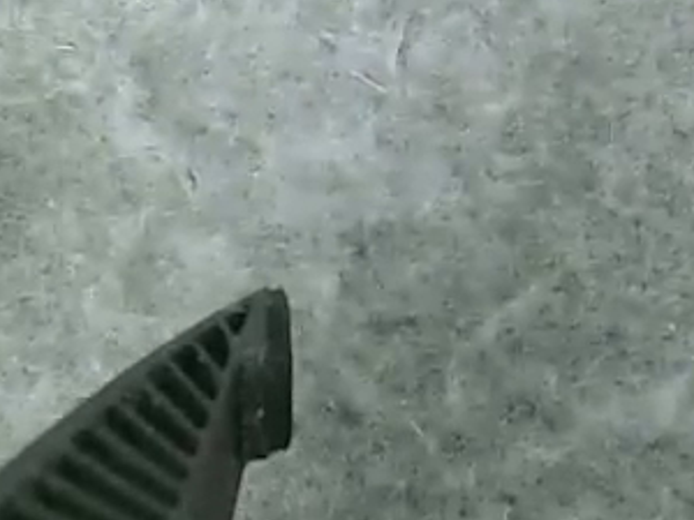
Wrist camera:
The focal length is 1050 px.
Question: How far away from the viewer does the spot at pixel column 49, row 357 sit (centimetres)? Round it.
Answer: about 17 cm

Question: What's the depth to the spot at pixel column 503, row 266 (centimetres)? Round it.
Answer: about 18 cm

Question: I'd like the distance from the camera to the spot at pixel column 225, row 329. [centimetres] Round it.
Answer: about 12 cm

Question: Let me check the distance from the spot at pixel column 232, row 160 to the spot at pixel column 565, row 248. [centimetres] Round it.
Answer: about 6 cm

